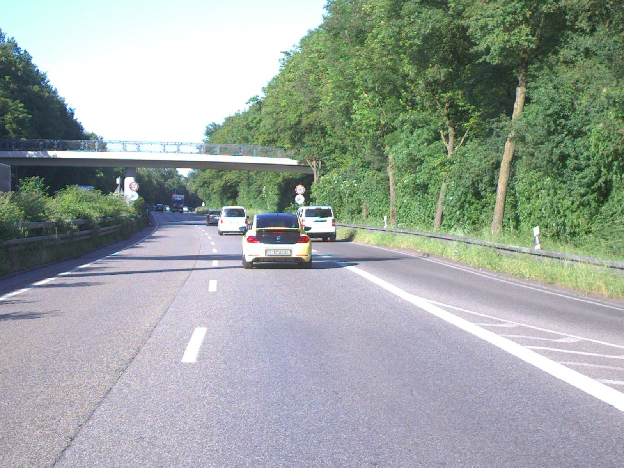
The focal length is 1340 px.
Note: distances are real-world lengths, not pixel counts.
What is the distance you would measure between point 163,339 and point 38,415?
5.60m

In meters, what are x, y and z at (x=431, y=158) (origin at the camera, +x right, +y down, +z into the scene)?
(5.94, -3.72, 66.16)

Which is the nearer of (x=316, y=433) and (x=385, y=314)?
(x=316, y=433)

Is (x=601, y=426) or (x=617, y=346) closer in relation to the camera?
(x=601, y=426)

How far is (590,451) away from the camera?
8.59 metres

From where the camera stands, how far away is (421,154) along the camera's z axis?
63.0 meters

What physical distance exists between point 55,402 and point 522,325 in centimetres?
940

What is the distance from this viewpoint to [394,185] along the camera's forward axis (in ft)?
247

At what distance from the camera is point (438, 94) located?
60.6 meters

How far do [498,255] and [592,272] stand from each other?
810 cm

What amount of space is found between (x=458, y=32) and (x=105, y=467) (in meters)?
42.8

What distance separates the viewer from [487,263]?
36.7 meters

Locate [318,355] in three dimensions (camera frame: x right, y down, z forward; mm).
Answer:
(63, 1279, 14182)

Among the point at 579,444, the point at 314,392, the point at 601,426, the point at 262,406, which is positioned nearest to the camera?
the point at 579,444

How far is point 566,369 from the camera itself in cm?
1305

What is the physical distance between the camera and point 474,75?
5663 centimetres

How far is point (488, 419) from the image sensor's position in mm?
9784

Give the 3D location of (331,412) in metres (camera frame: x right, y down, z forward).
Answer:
(0.15, 1.34, 10.10)

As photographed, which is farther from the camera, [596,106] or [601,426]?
[596,106]

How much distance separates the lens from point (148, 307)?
808 inches

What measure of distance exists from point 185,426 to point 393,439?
152cm

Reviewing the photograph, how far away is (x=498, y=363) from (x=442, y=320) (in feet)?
17.4

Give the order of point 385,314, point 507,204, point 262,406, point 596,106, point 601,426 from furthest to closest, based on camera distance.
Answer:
point 507,204 → point 596,106 → point 385,314 → point 262,406 → point 601,426
